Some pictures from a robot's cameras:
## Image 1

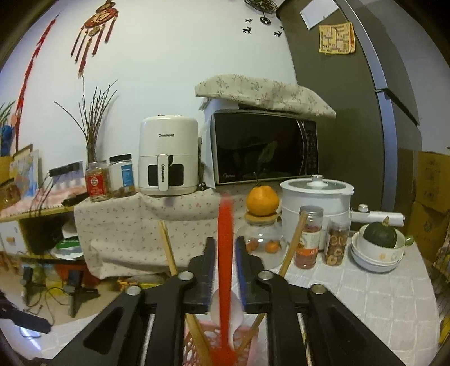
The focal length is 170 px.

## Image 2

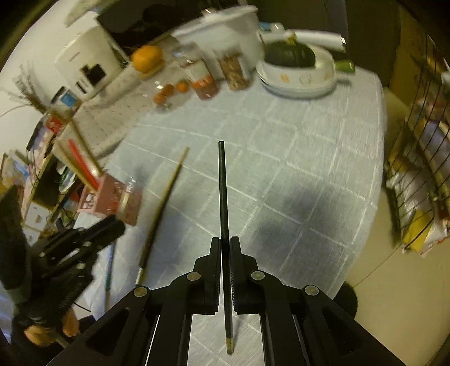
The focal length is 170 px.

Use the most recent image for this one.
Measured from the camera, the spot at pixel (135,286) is 24.4 cm away.
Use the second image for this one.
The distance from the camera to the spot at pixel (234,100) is 33.5 cm.
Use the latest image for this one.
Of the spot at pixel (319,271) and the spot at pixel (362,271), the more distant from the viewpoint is the spot at pixel (362,271).
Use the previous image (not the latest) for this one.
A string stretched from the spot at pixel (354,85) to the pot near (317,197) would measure 63.7 cm.
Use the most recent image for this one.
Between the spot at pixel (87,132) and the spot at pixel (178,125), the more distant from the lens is the spot at pixel (87,132).
